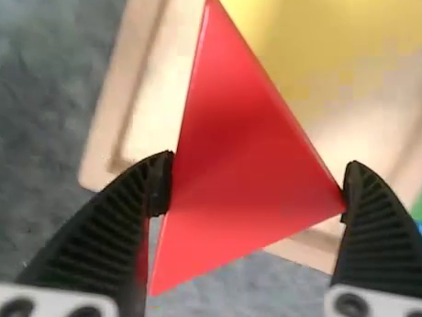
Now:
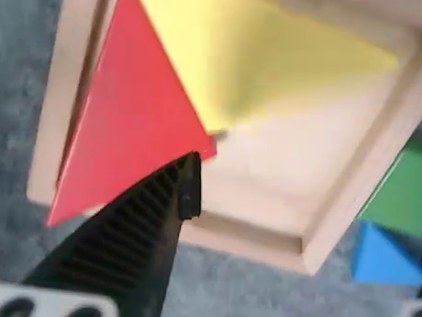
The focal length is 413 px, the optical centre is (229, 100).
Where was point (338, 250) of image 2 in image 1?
hidden
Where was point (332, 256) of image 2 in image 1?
hidden
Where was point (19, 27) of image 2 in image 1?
[90, 6]
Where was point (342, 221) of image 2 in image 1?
hidden
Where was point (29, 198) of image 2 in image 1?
[78, 188]
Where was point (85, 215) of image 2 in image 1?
hidden
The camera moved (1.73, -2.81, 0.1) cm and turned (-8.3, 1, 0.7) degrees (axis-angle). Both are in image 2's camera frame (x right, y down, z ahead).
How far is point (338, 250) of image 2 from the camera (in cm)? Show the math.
In image 1: hidden, so can't triangulate
Estimated depth ~ 18.1 cm
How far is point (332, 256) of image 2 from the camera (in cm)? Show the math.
In image 1: hidden, so can't triangulate
Estimated depth ~ 18.3 cm
